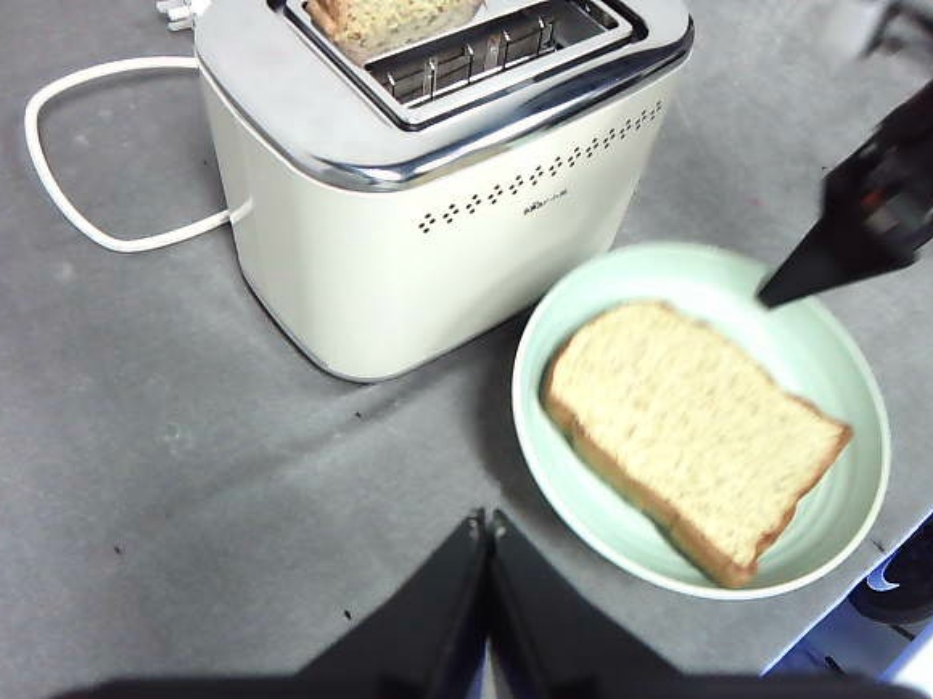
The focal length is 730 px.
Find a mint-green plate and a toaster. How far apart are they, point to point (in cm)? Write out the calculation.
Mint-green plate: at (798, 341), depth: about 44.1 cm
Toaster: at (415, 188), depth: about 31.2 cm
Offset in the image plane: about 22.5 cm
Depth offset = 44.1 - 31.2 = 12.9 cm
Total distance = sqrt(offset in the image plane^2 + depth offset^2) = sqrt(22.5^2 + 12.9^2) = 25.9 cm
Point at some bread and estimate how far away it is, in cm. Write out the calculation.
Location: (658, 400)
Opposite edges: (565, 345), (794, 512)
Apparent size = sqrt((794 - 565)^2 + (512 - 345)^2) = 283 px
Actual size: about 15.3 cm
Depth = focal length * actual size / apparent size = 730 * 15.3 / 283 = 39.5 cm
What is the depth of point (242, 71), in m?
0.326
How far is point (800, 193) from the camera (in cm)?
61.0
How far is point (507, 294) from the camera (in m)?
0.444
